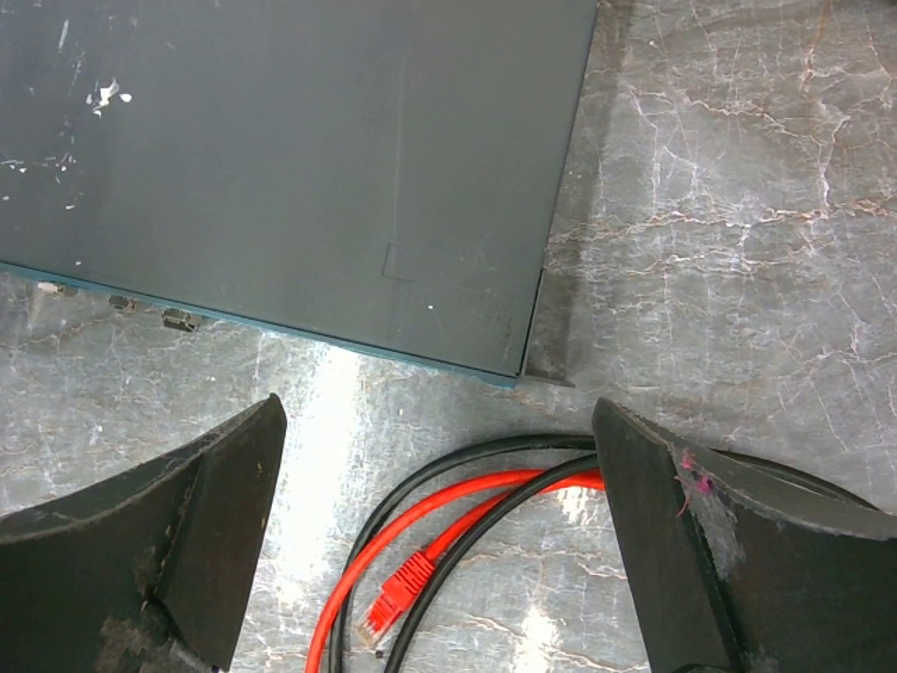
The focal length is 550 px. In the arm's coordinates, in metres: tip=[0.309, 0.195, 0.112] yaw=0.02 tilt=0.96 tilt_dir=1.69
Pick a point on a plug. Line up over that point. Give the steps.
Plug: pixel (397, 582)
Going straight down, the gripper lands at: (471, 403)
Error right in the image ≈ -0.030 m
Error up in the image ≈ -0.074 m
Image right, in the arm's axes = (cos(yaw), sin(yaw)) = (cos(0.02), sin(0.02)) = (1.000, 0.020)
Image up, in the arm's axes = (-sin(yaw), cos(yaw)) = (-0.020, 1.000)
Move = error right · image right + error up · image up = -0.030 · (1.000, 0.020) + (-0.074) · (-0.020, 1.000) = (-0.029, -0.075) m
Target = tip + move = (0.309, 0.195) + (-0.029, -0.075) = (0.280, 0.120) m
Length of the move = √((-0.029)² + (-0.075)²) = 0.080 m
Lined up before moving (within 0.02 m)? 0.080 ≥ 0.02, so no
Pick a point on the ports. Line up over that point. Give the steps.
Ports: pixel (174, 320)
Going straight down, the gripper lands at: (471, 403)
Error right in the image ≈ -0.129 m
Error up in the image ≈ 0.037 m
Image right, in the arm's axes = (cos(yaw), sin(yaw)) = (cos(0.02), sin(0.02)) = (1.000, 0.020)
Image up, in the arm's axes = (-sin(yaw), cos(yaw)) = (-0.020, 1.000)
Move = error right · image right + error up · image up = -0.129 · (1.000, 0.020) + 0.037 · (-0.020, 1.000) = (-0.130, 0.034) m
Target = tip + move = (0.309, 0.195) + (-0.130, 0.034) = (0.179, 0.229) m
Length of the move = √((-0.130)² + 0.034²) = 0.134 m
Lined up before moving (within 0.02 m)? 0.134 ≥ 0.02, so no
